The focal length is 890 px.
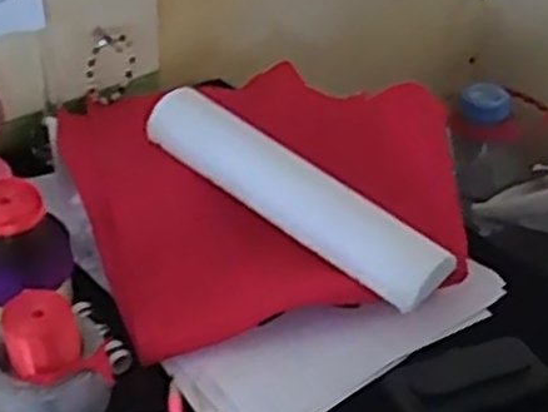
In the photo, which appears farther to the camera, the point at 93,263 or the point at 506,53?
the point at 506,53

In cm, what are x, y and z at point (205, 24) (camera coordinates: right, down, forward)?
(-6.6, -17.7, 88.4)

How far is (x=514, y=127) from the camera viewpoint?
1.03 meters

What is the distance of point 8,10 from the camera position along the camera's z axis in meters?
0.65

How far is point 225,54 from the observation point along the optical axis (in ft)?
2.94

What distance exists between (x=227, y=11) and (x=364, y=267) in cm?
39.4

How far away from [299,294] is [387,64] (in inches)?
27.59

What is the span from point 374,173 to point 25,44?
0.28 metres

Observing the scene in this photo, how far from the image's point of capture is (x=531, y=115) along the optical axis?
1.01 m

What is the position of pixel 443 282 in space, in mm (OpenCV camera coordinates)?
(113, 51, 583)

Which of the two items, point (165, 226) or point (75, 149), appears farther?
point (75, 149)

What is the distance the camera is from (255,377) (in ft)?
1.78

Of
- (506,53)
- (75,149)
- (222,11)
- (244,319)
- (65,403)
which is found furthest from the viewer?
(506,53)

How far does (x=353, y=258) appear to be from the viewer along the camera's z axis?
58.3cm

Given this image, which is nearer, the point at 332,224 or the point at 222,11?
the point at 332,224

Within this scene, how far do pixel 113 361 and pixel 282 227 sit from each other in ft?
0.48

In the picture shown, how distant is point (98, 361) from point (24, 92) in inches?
10.36

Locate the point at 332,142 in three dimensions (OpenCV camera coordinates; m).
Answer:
(0.043, -0.047, 0.654)

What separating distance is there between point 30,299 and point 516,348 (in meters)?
0.29

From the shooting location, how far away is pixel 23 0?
65.3 cm

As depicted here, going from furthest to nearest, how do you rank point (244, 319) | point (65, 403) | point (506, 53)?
point (506, 53) → point (244, 319) → point (65, 403)

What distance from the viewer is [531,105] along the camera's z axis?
3.311 feet

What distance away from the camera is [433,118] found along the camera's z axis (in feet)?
2.17
